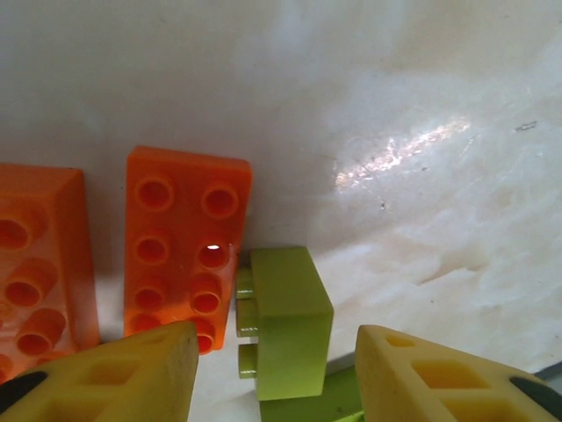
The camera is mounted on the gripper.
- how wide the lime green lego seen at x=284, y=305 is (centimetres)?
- 2.4cm
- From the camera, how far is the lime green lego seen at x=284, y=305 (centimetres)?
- 8.8cm
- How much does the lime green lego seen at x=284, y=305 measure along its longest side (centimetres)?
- 4.3cm
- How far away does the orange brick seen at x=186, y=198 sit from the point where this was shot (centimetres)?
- 8.9cm
